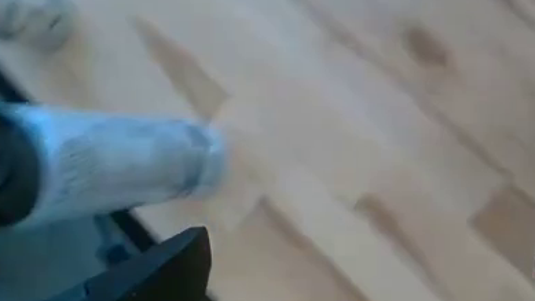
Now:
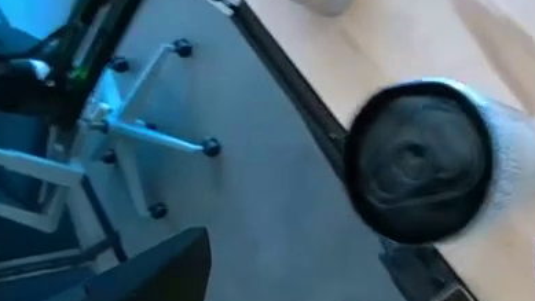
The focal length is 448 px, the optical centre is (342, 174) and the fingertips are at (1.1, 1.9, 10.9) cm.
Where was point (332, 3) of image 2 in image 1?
[43, 41]
